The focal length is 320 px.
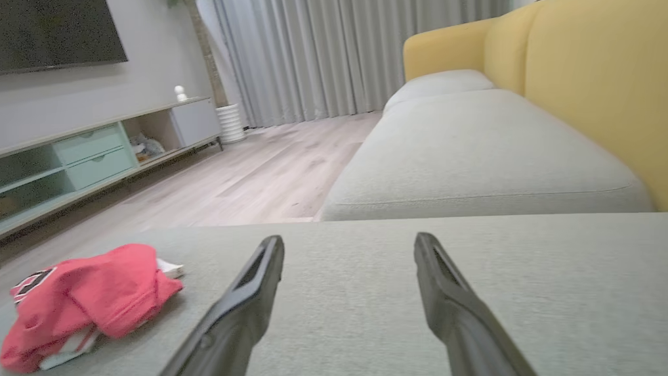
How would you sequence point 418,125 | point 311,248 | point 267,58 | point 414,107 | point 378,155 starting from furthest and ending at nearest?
point 267,58 > point 414,107 > point 418,125 > point 378,155 > point 311,248

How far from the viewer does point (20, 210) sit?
1.797 m

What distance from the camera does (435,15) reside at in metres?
3.241

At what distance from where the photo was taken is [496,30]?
1.906m

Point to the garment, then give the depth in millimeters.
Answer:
(88, 291), 284 millimeters

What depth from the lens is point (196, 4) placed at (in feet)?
10.568

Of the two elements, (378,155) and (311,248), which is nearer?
(311,248)

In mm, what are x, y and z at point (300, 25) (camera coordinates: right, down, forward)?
(-346, -1699, 3601)

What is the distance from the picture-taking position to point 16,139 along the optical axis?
6.301 feet

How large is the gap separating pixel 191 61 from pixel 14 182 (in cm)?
202.1

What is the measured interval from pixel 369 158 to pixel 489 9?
315.1cm

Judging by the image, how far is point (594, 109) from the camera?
2.330ft

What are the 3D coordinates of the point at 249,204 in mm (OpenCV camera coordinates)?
(-429, 88, 1658)

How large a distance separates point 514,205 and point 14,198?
96.25 inches

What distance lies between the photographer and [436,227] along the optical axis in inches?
14.67

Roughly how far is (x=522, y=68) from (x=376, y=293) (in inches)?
57.58

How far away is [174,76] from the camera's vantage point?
121.83 inches

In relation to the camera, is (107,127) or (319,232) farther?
(107,127)
